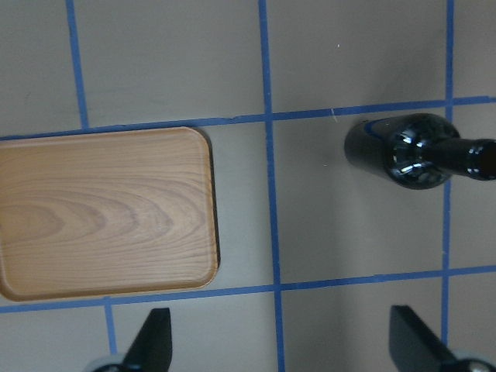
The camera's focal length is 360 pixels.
Left/right direction to push the tray seen at (107, 213) to the bottle: right.
Pushing the tray seen at (107, 213) to the bottle moves it, in depth from the camera, closer
The vertical direction in the picture that takes the bottle to the tray seen at (107, 213) is down.
